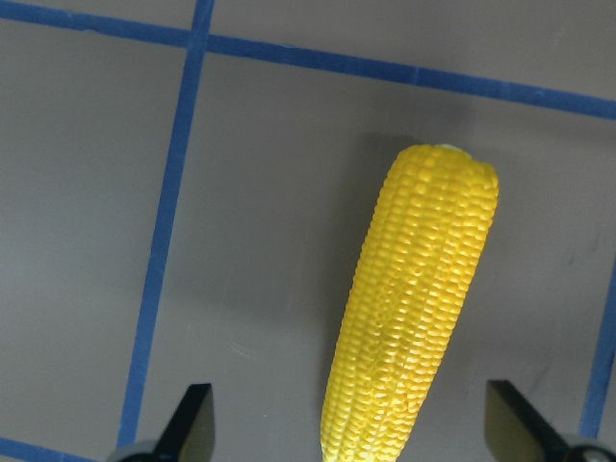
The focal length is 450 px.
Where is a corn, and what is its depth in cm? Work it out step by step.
Pixel: (435, 209)
Edges: (350, 291), (453, 326)
Size in pixels = √((453 − 350)² + (326 − 291)²) = 109 px
Actual size ≈ 4.8 cm
Depth = focal length × actual size ÷ size in pixels = 450 × 4.8 ÷ 109 = 19.8 cm
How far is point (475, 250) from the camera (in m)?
0.19
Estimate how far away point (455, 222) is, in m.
0.18
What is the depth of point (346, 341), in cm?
20.3
